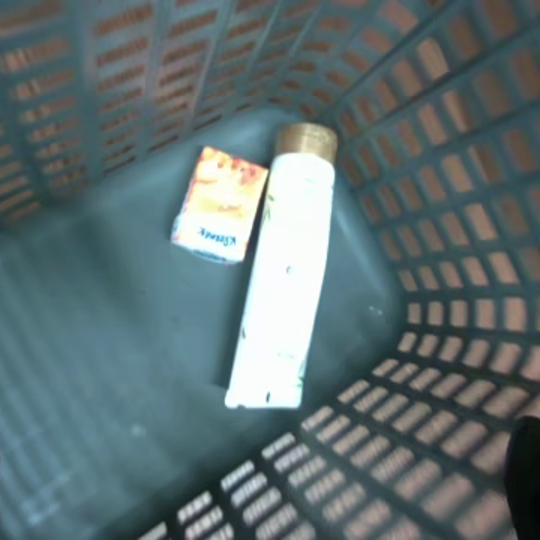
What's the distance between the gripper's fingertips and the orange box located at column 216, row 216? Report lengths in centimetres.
26.8 centimeters

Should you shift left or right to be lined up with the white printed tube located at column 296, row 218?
right

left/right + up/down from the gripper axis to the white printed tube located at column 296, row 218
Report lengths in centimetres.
right 3.9 centimeters / down 5.0 centimeters

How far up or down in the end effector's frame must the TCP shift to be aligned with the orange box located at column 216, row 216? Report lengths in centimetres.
down 4.8 centimeters

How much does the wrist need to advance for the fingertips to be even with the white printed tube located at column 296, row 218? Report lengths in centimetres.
26.8 centimeters

